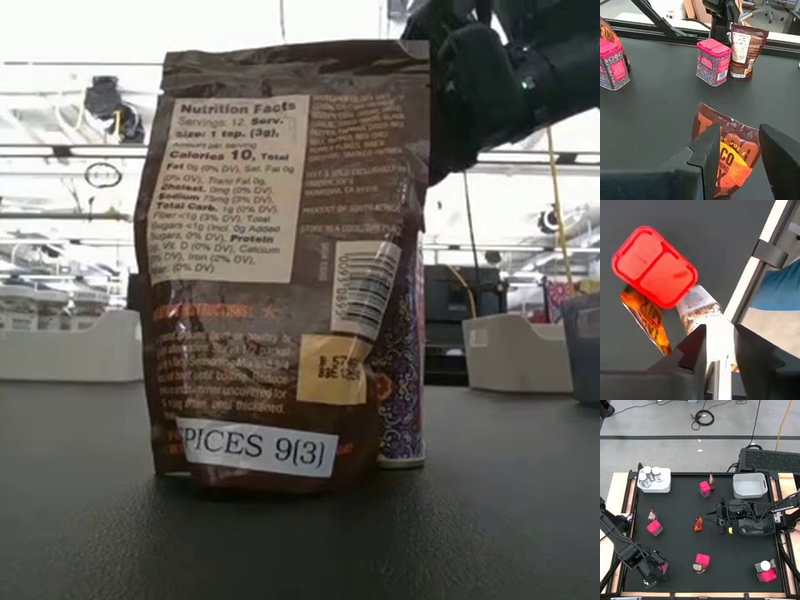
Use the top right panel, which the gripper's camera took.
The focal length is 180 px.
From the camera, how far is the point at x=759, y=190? About 0.240 meters.
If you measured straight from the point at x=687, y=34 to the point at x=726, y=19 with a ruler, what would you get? About 0.125 meters.
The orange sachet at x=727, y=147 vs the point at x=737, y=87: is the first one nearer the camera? Yes.
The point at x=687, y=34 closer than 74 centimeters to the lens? Yes.
